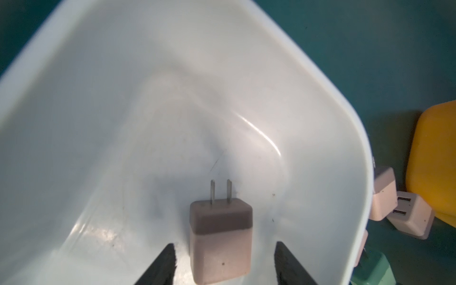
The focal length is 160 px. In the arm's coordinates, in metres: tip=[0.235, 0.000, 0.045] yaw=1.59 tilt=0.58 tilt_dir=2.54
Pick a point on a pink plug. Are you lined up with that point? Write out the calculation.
Pink plug: at (220, 236)
Where the gripper would land: (224, 240)
Gap right in the picture: about -0.003 m
Gap up in the picture: about 0.002 m
Picture right, in the arm's axes = (cos(yaw), sin(yaw)) = (cos(1.59), sin(1.59)) = (-0.019, 1.000)
Picture up, in the arm's axes = (-sin(yaw), cos(yaw)) = (-1.000, -0.019)
Move = gap right * picture right + gap up * picture up = -0.003 * (-0.019, 1.000) + 0.002 * (-1.000, -0.019) = (-0.002, -0.003) m
Target = tip + move = (0.235, 0.000) + (-0.002, -0.003) = (0.233, -0.003) m
Distance to move = sqrt((-0.002)^2 + (-0.003)^2) = 0.004 m
Lined up (within 0.02 m)? 0.004 < 0.02, so yes
